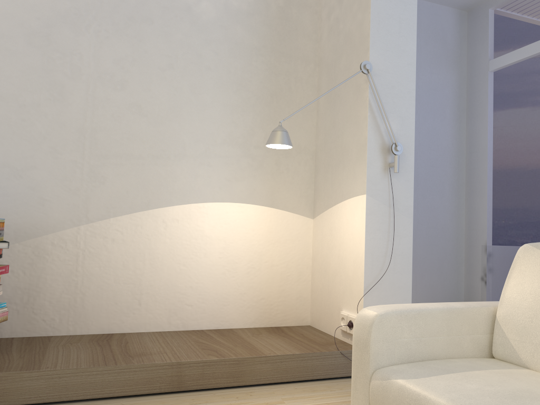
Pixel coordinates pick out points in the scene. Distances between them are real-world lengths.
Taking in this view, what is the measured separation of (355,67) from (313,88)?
0.55 m

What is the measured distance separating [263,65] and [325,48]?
478 mm

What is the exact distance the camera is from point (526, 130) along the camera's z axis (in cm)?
809

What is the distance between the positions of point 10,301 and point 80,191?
0.75m

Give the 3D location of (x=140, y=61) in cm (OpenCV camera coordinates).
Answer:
(-85, -93, 308)

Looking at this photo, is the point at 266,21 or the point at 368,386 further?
the point at 266,21

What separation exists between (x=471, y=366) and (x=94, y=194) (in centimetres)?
231

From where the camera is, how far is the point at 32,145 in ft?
9.29

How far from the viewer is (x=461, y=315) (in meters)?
1.87

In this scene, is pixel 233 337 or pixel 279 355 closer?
pixel 279 355

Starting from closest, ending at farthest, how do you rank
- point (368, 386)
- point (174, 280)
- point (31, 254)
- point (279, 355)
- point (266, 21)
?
point (368, 386), point (279, 355), point (31, 254), point (174, 280), point (266, 21)

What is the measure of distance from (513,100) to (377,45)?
21.3 ft

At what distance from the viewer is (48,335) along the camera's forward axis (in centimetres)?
282

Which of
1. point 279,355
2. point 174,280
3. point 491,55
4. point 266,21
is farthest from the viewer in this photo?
point 491,55

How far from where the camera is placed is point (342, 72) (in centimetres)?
319

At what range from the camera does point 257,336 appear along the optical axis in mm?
3009

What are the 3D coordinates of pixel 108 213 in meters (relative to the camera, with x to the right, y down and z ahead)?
(-1.03, 0.07, 2.97)

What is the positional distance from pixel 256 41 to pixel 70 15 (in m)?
1.24

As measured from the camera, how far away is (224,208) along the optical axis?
128 inches

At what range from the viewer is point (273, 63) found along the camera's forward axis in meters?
3.43

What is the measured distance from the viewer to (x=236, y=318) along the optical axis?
128 inches

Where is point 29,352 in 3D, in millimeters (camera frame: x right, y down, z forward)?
(-1266, 786, 2459)

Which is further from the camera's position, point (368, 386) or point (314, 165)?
point (314, 165)
